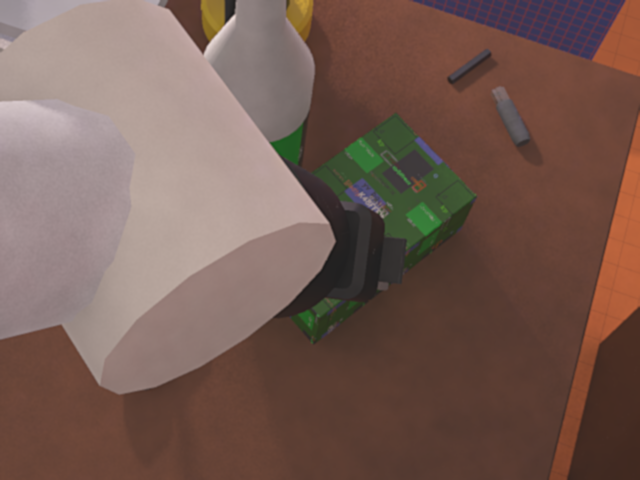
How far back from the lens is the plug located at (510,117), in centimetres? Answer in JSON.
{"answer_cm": 88.7}
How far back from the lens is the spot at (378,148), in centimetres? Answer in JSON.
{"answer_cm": 80.6}
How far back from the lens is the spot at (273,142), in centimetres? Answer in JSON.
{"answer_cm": 70.4}
